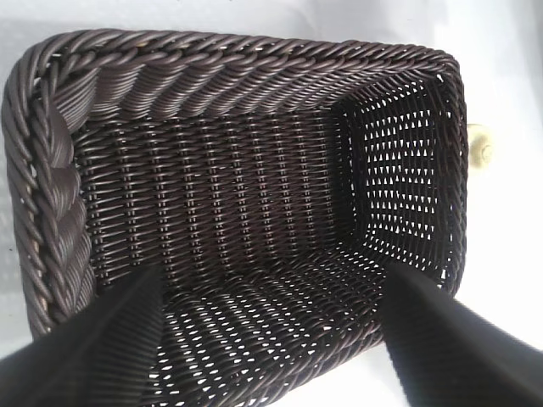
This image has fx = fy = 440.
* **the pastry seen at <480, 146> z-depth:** 461 millimetres.
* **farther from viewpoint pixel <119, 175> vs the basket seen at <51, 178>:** Pixel <119, 175>.
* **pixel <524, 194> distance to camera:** 546 millimetres.
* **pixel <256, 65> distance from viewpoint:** 206 millimetres.
